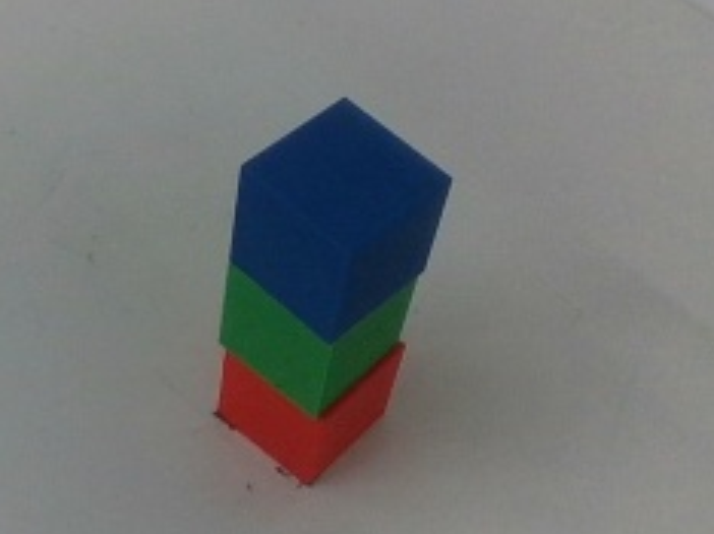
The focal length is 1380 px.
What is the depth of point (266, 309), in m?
0.474
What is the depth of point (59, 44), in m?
0.677
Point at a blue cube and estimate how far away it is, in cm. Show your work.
Position in the image: (343, 193)
Endpoints: (272, 292), (399, 139)
Apparent size = √((399 − 272)² + (292 − 139)²) = 199 px
Real size ≈ 6.5 cm
Depth = focal length × real size ÷ apparent size = 1380 × 6.5 ÷ 199 = 45.1 cm
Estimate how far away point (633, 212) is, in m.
0.637
